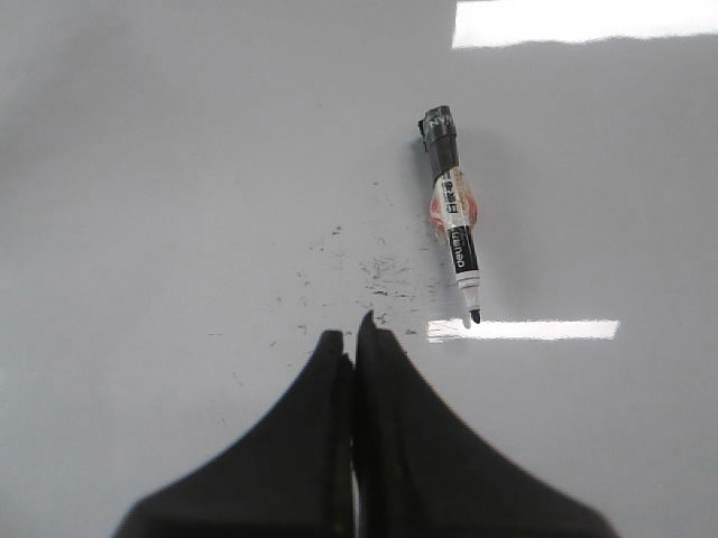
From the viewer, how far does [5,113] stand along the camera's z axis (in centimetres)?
39.1

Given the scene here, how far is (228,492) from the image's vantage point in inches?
2.40

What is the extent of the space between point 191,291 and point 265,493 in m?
0.311

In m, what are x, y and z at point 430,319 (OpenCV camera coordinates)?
(0.044, 0.048, 0.345)

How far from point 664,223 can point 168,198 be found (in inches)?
12.65

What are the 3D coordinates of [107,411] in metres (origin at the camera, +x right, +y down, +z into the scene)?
(-0.156, 0.103, 0.342)

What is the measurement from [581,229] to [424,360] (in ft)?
0.428

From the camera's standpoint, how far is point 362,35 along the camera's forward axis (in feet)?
1.276

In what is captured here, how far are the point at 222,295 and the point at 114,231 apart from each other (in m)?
0.086

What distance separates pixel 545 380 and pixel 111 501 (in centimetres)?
26.9

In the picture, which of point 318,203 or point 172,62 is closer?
point 318,203

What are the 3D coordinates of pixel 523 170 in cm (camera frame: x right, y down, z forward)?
(10.7, -4.8, 36.3)

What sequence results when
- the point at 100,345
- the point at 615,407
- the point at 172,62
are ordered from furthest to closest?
the point at 172,62 → the point at 100,345 → the point at 615,407

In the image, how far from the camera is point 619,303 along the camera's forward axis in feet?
1.118

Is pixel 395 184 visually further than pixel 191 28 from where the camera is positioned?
No

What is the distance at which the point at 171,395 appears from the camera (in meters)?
0.342

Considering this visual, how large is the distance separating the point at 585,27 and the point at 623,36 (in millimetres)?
26

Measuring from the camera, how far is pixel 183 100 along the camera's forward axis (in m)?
0.386

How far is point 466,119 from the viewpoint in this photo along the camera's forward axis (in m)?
0.372

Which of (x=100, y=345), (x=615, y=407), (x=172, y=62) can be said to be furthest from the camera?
(x=172, y=62)

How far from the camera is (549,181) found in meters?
0.360

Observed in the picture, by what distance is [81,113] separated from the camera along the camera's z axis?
0.388m
